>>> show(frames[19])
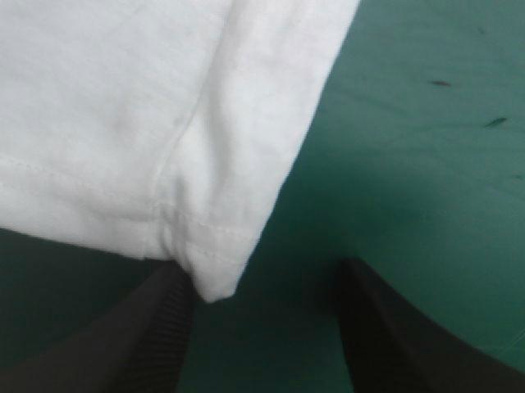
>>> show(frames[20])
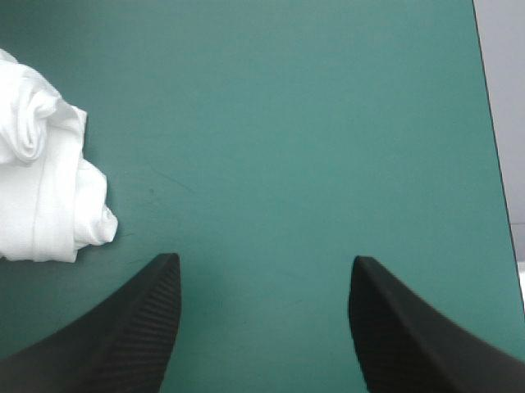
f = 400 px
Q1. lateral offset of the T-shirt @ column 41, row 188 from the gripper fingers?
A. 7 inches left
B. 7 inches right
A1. A.

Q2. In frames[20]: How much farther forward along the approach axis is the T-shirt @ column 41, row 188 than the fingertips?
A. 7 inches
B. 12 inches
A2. A.

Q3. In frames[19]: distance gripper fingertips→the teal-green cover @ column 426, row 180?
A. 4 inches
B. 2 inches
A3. B.

